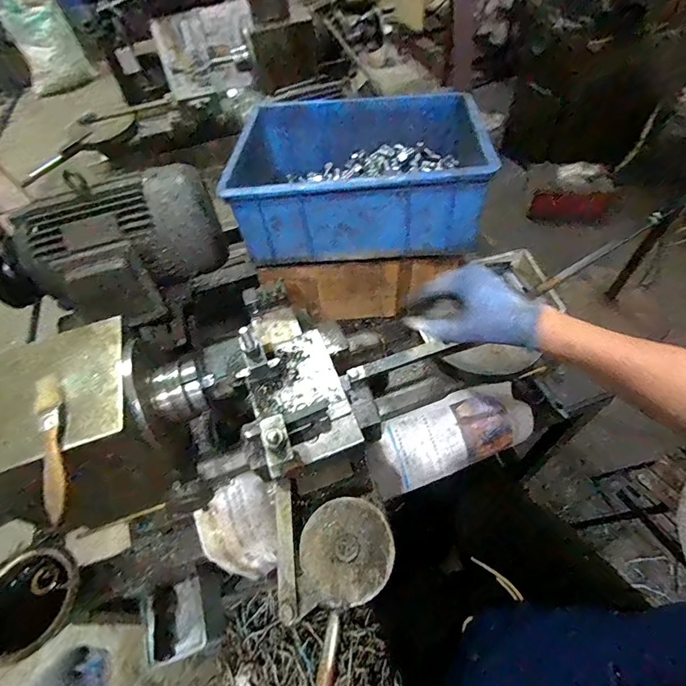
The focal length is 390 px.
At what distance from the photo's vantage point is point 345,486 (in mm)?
472

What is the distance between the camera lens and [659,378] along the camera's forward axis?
0.351 metres

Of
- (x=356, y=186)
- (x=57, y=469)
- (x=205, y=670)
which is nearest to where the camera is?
(x=57, y=469)

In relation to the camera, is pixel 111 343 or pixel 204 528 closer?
pixel 111 343

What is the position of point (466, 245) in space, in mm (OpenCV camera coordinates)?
(198, -158, 630)

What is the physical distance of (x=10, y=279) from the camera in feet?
2.178

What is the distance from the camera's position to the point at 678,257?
4.764 feet

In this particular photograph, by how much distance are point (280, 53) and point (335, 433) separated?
1.147 meters

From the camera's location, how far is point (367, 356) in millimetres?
639

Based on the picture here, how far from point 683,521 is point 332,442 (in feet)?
1.920

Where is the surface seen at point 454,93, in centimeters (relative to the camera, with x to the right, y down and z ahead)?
(19.9, -44.7, 70.1)

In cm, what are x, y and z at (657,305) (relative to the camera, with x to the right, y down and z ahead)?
(129.7, -15.4, 161.7)

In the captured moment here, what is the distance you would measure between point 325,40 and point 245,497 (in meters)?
1.216

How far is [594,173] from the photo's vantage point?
1890 mm

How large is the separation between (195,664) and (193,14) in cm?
297.7

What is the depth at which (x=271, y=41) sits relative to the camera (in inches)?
42.71

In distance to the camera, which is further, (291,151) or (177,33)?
(177,33)

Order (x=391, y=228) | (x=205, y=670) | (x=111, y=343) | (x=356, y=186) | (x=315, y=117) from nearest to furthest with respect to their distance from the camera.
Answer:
(x=111, y=343) → (x=356, y=186) → (x=391, y=228) → (x=315, y=117) → (x=205, y=670)

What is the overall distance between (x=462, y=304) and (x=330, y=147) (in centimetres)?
55.8

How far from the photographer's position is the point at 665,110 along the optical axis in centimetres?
172.9

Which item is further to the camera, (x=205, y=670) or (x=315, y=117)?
(x=205, y=670)

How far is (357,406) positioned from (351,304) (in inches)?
11.11

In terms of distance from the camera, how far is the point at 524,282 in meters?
0.797
